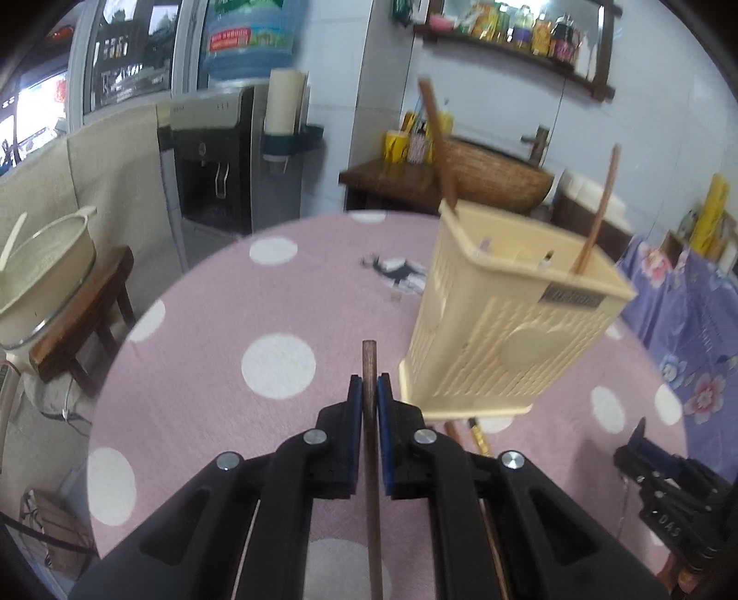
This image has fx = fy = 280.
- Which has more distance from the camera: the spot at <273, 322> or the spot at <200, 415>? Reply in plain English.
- As for the spot at <200, 415> and the spot at <273, 322>, the farther away is the spot at <273, 322>.
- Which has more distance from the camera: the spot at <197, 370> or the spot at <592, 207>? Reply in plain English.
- As for the spot at <592, 207> and the spot at <197, 370>, the farther away is the spot at <592, 207>.
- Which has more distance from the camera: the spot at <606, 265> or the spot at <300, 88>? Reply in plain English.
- As for the spot at <300, 88> and the spot at <606, 265>, the farther away is the spot at <300, 88>.
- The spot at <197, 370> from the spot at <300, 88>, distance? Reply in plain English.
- The 3D distance between the spot at <197, 370> and the spot at <300, 88> comes to 24.3 inches.
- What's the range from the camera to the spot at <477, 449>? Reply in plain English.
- In this image, the depth of the spot at <477, 449> is roughly 7.9 inches.
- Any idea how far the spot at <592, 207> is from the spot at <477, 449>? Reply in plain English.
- The actual distance between the spot at <592, 207> and the spot at <477, 449> is close to 24.3 inches.
